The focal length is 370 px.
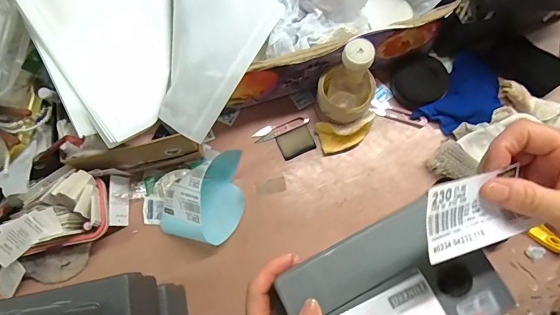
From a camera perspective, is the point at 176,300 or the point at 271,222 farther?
the point at 271,222

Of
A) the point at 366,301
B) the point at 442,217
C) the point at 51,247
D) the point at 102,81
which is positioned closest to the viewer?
the point at 442,217

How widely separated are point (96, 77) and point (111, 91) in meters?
0.027

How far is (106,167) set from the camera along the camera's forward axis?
566mm

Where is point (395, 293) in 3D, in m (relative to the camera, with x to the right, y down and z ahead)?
(0.088, 0.104, 0.280)

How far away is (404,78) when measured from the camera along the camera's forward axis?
0.613 meters

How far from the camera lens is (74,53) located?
1.619ft

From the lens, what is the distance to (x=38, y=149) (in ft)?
1.801

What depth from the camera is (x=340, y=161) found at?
0.621 m

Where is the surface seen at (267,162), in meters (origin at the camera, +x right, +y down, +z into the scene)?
(-0.021, 0.008, 0.619)

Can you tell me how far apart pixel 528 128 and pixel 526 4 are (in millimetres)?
411

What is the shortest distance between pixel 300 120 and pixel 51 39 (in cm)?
38.3

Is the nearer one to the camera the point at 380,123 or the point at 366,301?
the point at 366,301

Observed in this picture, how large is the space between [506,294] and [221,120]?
0.491 m

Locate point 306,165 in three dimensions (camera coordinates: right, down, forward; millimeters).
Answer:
(45, 13, 622)

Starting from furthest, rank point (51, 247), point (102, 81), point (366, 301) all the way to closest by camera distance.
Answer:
point (51, 247)
point (102, 81)
point (366, 301)

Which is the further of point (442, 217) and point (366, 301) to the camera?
point (366, 301)

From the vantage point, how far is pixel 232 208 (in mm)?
581

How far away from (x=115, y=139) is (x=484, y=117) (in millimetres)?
567

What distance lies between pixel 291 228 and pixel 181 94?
0.869 feet

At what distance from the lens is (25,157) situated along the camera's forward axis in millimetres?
541

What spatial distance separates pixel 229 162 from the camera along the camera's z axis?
0.562 m

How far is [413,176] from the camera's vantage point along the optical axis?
0.609 metres
